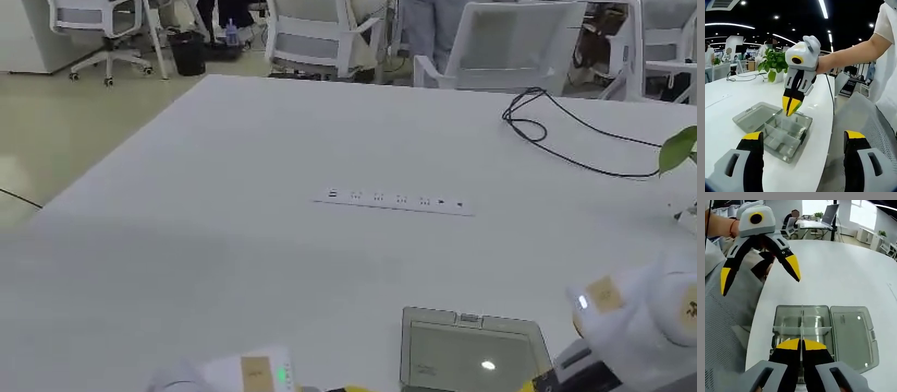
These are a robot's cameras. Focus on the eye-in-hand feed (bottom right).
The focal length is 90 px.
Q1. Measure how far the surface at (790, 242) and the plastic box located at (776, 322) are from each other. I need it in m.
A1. The distance is about 0.612m.

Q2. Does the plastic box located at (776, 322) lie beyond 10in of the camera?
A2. no

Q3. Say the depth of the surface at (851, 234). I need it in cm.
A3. It's about 351.2cm away.

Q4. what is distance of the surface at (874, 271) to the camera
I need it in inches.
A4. The surface at (874, 271) sits about 14.9in away.

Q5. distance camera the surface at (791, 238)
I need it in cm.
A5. Its depth is about 265.9cm.

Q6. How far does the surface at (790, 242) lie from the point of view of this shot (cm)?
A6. Depth: 60.0cm.

